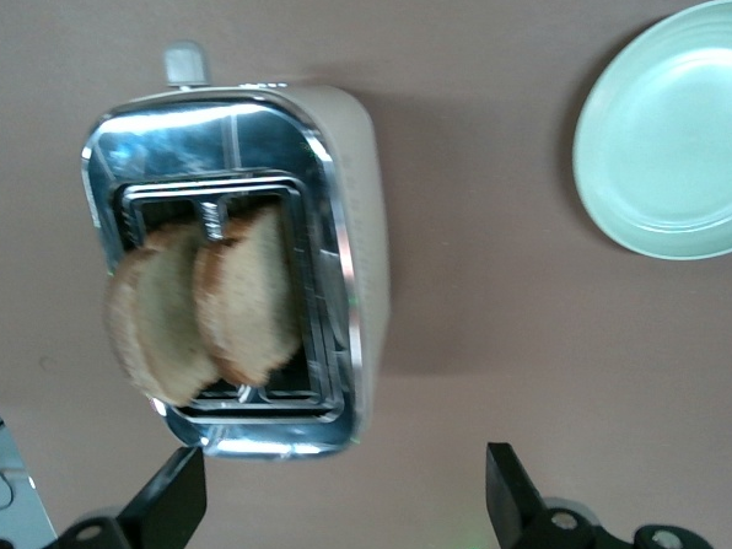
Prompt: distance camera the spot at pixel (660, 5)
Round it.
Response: 35 cm

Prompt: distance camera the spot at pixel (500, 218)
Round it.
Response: 43 cm

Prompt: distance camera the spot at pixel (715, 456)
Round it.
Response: 50 cm

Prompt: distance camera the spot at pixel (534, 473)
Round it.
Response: 54 cm

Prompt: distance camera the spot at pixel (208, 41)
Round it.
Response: 41 cm

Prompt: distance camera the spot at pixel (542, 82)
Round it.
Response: 38 cm

